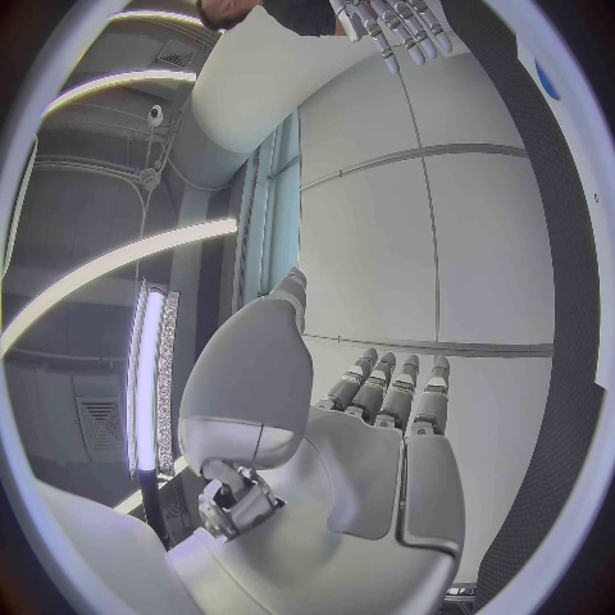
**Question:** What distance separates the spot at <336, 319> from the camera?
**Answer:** 1003mm

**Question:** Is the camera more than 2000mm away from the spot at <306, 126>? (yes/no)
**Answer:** no

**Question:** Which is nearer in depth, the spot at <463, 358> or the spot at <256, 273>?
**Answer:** the spot at <463, 358>

